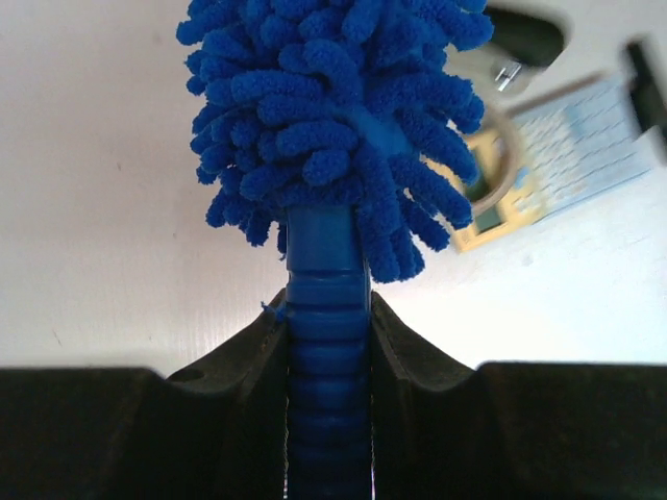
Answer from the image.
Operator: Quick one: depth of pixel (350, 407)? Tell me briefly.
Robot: About 110 millimeters.
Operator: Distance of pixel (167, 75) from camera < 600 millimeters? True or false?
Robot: true
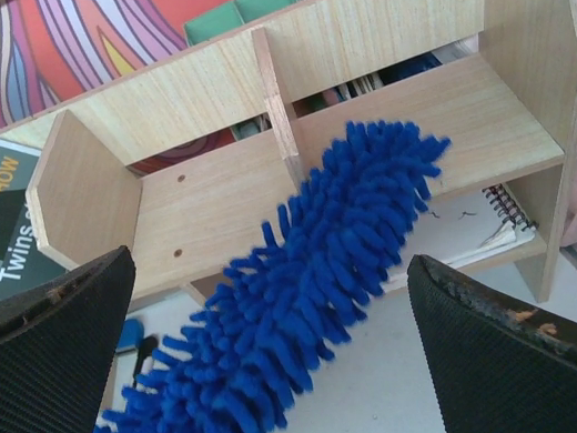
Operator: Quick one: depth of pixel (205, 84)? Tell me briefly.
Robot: About 388 millimeters.
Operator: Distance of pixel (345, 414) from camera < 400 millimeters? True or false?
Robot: false
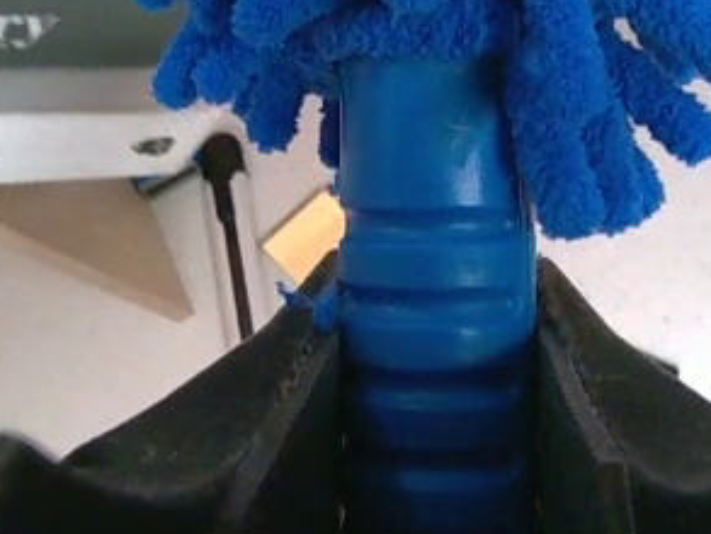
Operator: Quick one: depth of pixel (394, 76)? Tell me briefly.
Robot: About 107 millimeters.
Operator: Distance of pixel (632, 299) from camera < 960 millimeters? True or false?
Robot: true
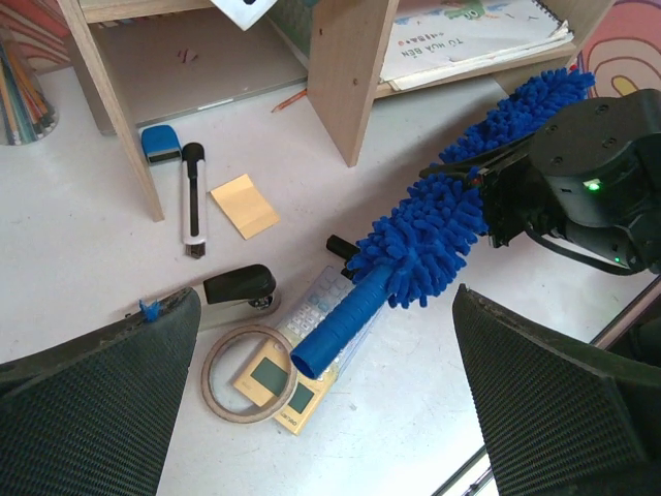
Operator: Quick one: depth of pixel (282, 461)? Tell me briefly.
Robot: About 363 millimeters.
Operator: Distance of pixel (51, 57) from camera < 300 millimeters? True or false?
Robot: false
